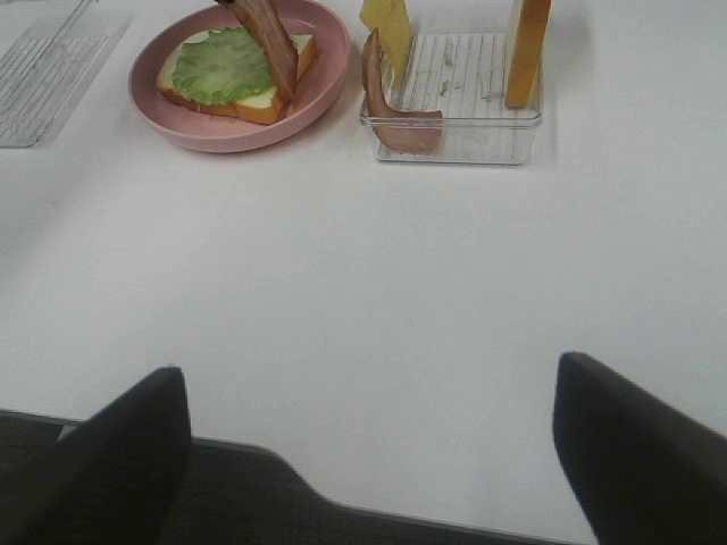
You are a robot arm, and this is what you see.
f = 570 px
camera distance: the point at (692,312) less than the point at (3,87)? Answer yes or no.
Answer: yes
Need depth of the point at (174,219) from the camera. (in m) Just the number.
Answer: 0.453
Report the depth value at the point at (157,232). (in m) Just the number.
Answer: 0.447
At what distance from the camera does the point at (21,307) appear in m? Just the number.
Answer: 0.421
